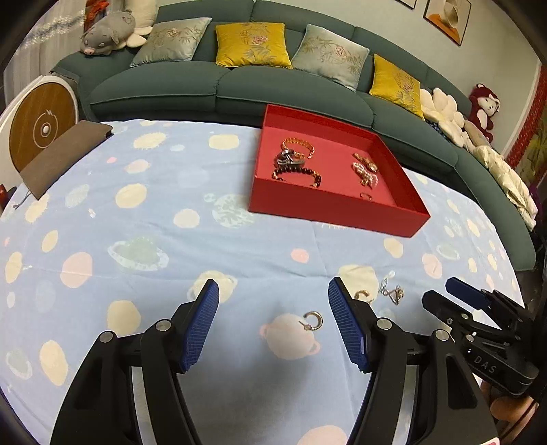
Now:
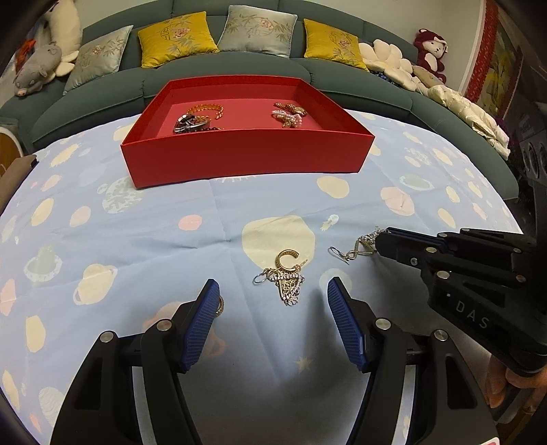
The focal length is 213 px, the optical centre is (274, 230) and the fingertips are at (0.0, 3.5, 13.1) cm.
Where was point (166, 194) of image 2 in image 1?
[277, 224]
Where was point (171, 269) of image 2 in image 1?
[285, 289]
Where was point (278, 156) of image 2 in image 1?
[365, 219]
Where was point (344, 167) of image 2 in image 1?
[402, 233]
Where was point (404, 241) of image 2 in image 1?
[446, 302]
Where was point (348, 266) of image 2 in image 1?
[395, 308]
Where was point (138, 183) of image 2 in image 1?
[253, 208]
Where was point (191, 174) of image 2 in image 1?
[300, 214]
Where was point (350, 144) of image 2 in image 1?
[412, 219]
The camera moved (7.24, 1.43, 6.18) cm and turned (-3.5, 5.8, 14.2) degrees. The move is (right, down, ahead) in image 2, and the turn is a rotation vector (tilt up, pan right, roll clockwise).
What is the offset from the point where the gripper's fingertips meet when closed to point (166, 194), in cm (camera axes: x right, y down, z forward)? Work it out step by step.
Match in image 1: (277, 224)
Lens distortion: too large to triangulate
Depth by eye ≈ 16.9 cm
Right of the camera ≈ -9.6 cm
Down from the camera ≈ -3.2 cm
Offset = (right, down, depth) - fingertips = (-9.6, -3.2, 16.9) - (0.0, 3.5, 13.1) = (-9.6, -6.7, 3.8) cm
Between the fingers? no
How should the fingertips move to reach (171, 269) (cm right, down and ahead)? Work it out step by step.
Match in image 1: (285, 289)
Lens distortion: too large to triangulate
Depth by eye ≈ 12.9 cm
Right of the camera ≈ -7.0 cm
Down from the camera ≈ 2.6 cm
Offset = (right, down, depth) - fingertips = (-7.0, 2.6, 12.9) - (0.0, 3.5, 13.1) = (-7.0, -0.9, -0.2) cm
Between the fingers? no
